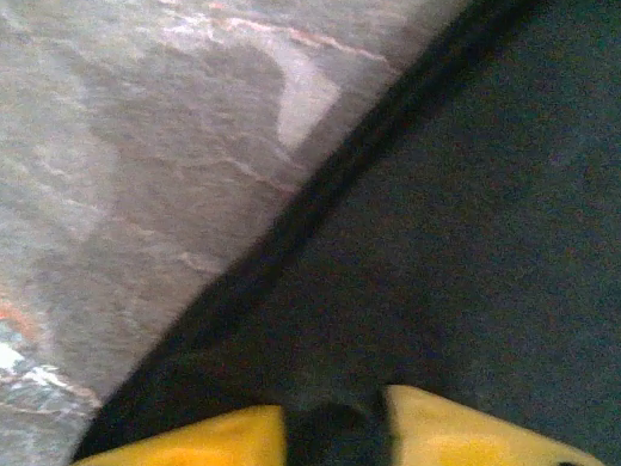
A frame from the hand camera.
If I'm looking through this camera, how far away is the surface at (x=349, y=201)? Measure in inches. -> 3.3 in
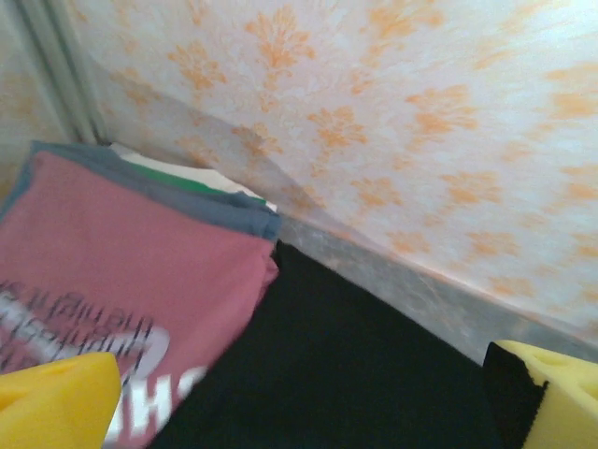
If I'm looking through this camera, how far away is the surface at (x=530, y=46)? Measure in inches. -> 9.2 in
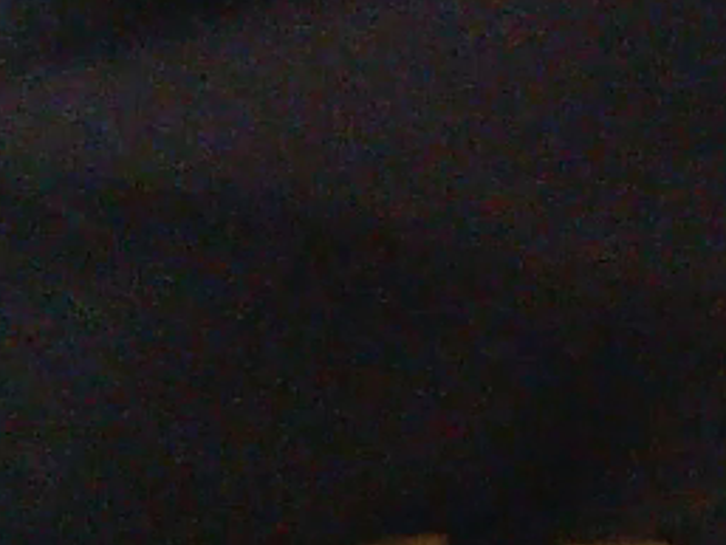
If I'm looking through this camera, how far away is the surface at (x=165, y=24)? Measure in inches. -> 3.3 in
